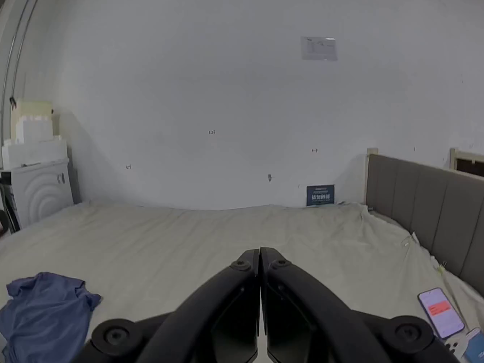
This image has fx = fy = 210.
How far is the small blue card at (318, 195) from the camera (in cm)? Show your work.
Actual size ~ 17.7 cm
Edges: (306, 196), (334, 194)
Size in the image = sqrt((334 - 306)**2 + (196 - 194)**2) = 28 px
Distance = focal length * actual size / size in the image = 210 * 17.7 / 28 = 132.8 cm
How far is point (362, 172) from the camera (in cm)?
120.6
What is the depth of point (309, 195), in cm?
123.0
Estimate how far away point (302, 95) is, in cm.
116.3
